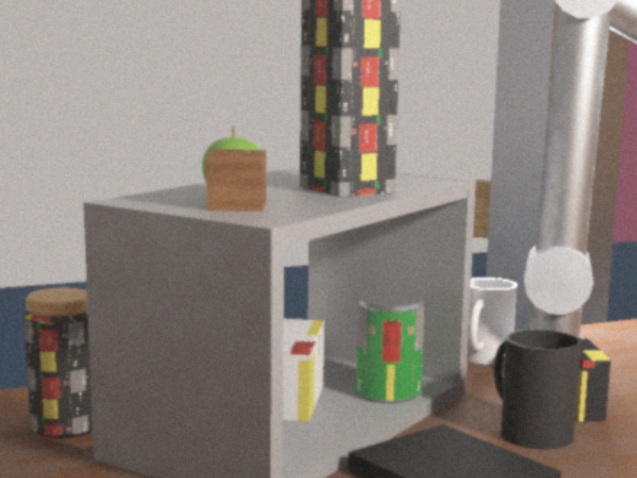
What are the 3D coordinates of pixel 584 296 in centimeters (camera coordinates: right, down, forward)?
(31.8, 6.8, 133.0)

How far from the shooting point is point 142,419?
106.6 cm

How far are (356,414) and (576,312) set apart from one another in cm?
33.9

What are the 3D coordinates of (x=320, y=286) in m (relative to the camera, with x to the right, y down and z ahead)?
(0.003, 0.058, 1.388)

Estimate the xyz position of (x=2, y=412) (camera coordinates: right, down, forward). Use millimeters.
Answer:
(-345, 189, 1245)

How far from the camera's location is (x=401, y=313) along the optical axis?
3.959 feet

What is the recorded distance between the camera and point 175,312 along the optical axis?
3.352ft

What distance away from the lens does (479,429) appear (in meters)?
1.201

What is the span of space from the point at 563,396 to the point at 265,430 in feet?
1.099

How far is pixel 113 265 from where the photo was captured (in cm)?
105.5

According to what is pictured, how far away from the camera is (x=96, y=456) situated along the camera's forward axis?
1.109 m

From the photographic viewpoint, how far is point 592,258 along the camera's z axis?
9.159ft

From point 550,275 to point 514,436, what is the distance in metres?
0.252

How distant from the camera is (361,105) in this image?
3.679 feet

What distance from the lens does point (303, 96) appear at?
3.830 ft
